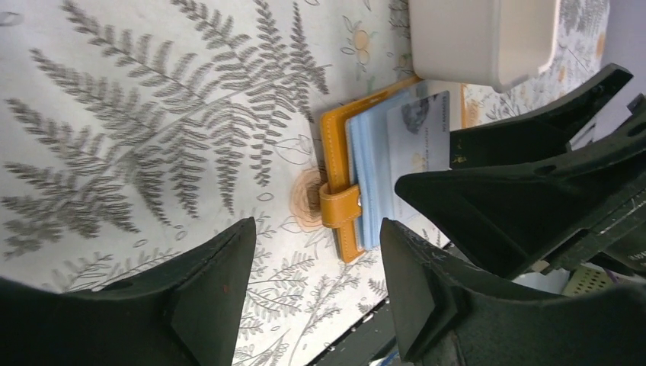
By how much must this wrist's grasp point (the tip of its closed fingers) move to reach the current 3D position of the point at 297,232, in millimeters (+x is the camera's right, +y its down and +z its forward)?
(-14, 8, 46)

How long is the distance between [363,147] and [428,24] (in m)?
0.091

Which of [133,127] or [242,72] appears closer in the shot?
[133,127]

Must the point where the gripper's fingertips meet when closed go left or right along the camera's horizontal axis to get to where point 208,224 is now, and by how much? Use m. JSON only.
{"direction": "left", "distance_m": 0.054}

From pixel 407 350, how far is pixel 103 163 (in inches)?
5.10

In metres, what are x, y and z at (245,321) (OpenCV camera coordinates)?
(-0.045, 0.076, 0.184)

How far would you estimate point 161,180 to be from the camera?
14.0cm

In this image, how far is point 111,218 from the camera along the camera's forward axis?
131 millimetres

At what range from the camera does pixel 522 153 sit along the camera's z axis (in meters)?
0.218

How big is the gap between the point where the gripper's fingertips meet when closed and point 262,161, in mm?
49

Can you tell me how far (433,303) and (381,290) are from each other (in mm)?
194

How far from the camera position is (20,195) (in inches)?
4.41

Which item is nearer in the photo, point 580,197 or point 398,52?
point 580,197

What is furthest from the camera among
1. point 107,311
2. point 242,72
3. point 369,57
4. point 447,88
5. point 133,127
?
point 447,88

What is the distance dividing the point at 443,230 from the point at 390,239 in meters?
0.073

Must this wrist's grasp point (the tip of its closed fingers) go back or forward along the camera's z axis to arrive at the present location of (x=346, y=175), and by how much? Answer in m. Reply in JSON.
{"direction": "forward", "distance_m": 0.049}

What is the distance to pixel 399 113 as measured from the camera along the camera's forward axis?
0.204 metres

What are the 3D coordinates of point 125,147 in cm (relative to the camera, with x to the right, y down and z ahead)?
(-7.9, -1.5, 12.9)

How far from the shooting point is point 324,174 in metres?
0.200

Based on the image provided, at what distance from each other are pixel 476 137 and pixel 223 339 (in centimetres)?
20.4

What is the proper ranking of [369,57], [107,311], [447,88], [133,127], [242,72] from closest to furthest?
1. [107,311]
2. [133,127]
3. [242,72]
4. [369,57]
5. [447,88]

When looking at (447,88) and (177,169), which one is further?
(447,88)

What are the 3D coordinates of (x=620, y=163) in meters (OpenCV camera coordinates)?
(0.121, -0.009, 0.132)

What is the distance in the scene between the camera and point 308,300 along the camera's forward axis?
213mm

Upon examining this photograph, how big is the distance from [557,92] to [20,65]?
546 mm

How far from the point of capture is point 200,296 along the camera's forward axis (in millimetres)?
82

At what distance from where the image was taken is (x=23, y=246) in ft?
0.377
